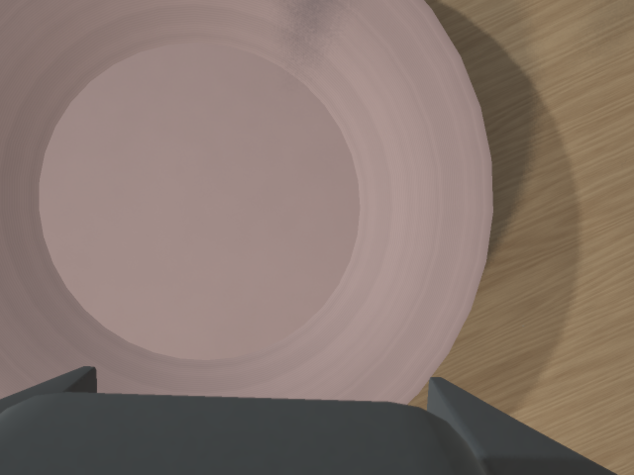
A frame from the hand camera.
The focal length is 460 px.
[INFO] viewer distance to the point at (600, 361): 21.1 cm
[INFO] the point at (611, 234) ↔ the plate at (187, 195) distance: 18.2 cm
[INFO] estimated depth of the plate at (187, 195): 18.6 cm
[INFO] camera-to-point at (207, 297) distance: 19.2 cm
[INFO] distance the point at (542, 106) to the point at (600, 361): 11.8 cm
